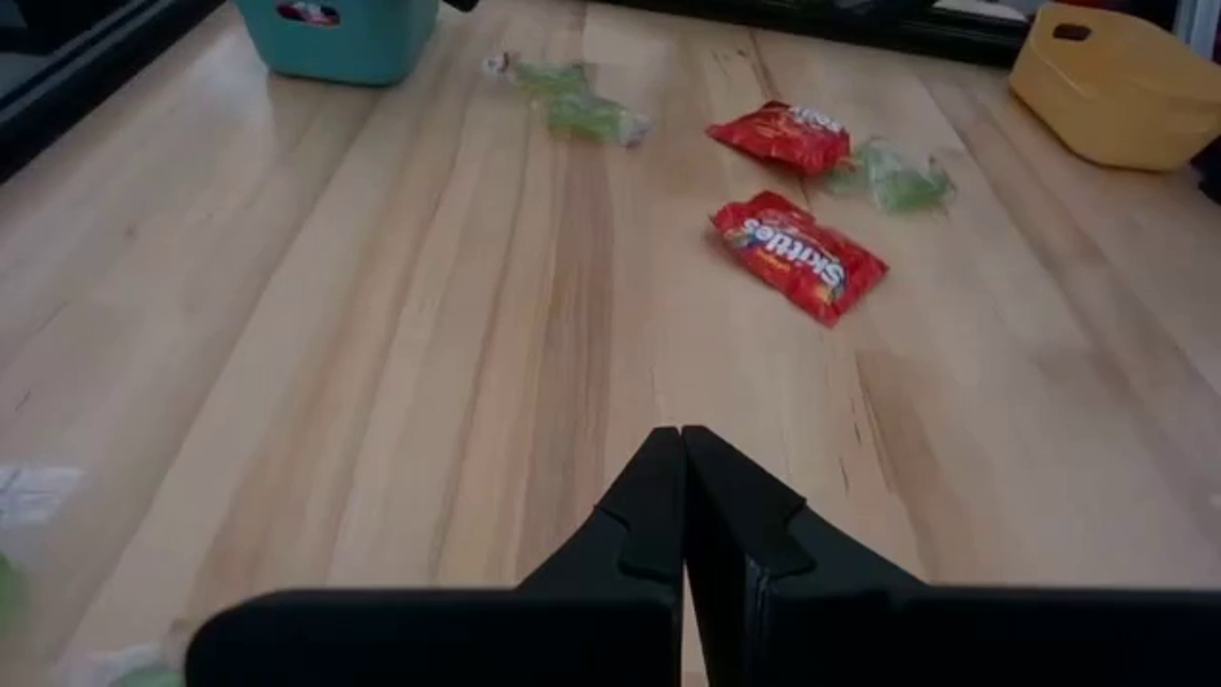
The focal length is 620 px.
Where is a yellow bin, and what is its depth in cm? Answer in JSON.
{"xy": [1117, 84], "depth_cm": 41.1}
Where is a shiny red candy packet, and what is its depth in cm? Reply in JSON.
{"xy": [790, 134], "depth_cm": 36.9}
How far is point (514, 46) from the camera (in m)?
0.43
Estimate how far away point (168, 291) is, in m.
0.25
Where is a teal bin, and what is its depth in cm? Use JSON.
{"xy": [350, 41], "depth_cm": 34.0}
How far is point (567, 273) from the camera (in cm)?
28.5
